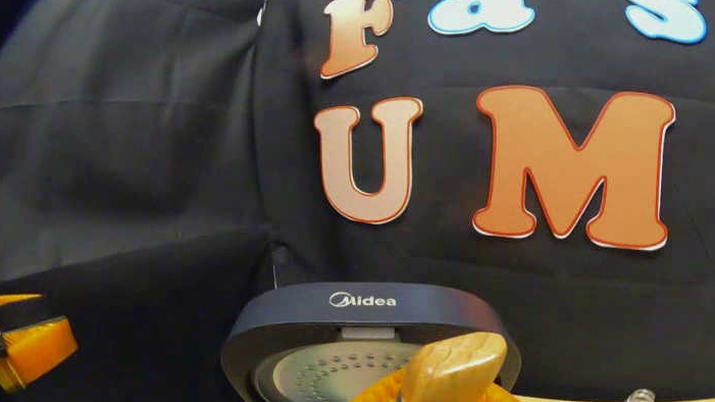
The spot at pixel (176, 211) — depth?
73.3 cm
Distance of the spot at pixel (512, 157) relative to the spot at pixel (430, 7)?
42.9 cm
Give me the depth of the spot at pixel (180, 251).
72.5 cm
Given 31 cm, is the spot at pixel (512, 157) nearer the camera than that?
no
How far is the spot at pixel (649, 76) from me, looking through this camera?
35.2 cm
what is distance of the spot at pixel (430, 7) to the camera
59.1 cm
